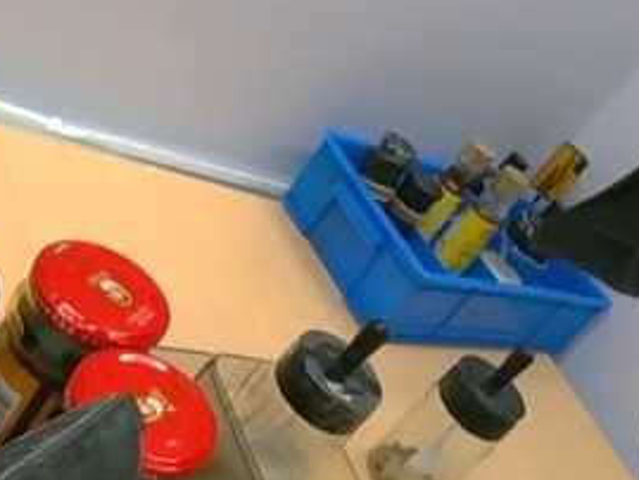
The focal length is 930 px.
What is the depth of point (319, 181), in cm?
86.8
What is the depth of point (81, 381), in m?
0.371
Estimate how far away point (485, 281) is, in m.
0.858
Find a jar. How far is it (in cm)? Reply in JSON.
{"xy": [86, 298], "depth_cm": 40.4}
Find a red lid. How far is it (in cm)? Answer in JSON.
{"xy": [176, 414], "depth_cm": 39.0}
